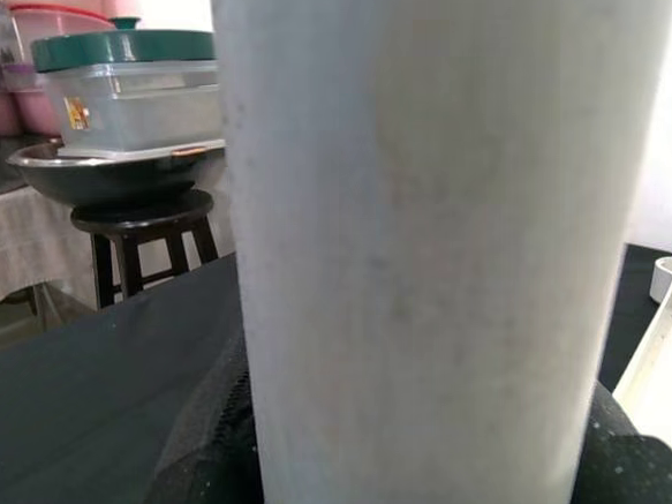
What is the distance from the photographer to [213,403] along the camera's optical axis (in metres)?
0.067

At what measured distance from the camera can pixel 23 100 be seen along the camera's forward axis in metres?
0.952

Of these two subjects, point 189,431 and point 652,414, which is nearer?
point 189,431

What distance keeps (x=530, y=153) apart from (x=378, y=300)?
0.074ft

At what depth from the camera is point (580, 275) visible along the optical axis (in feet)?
0.178

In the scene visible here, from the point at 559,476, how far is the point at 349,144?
0.050m

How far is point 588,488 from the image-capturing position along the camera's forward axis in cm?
6.0

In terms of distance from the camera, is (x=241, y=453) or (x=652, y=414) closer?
(x=241, y=453)

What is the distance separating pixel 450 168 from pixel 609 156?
18mm

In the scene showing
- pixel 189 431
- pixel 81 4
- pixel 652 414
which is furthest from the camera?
pixel 81 4

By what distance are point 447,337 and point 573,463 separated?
0.027 metres

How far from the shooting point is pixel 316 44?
45 millimetres

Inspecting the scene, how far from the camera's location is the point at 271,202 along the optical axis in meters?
0.055

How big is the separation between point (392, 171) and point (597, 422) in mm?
48

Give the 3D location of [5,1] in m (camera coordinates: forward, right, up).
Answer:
(0.858, -0.603, 0.456)

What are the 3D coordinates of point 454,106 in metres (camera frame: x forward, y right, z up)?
(0.045, 0.012, 0.014)

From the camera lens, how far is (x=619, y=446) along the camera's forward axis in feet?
0.202

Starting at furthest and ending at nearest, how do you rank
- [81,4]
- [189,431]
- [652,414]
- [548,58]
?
[81,4], [652,414], [189,431], [548,58]

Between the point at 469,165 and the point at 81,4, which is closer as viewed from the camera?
the point at 469,165

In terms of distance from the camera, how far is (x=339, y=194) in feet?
0.165

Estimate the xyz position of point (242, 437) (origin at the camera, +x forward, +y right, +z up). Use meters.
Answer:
(0.063, -0.013, -0.025)

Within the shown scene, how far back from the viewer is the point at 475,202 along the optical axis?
0.049 m

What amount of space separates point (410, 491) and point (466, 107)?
0.046m
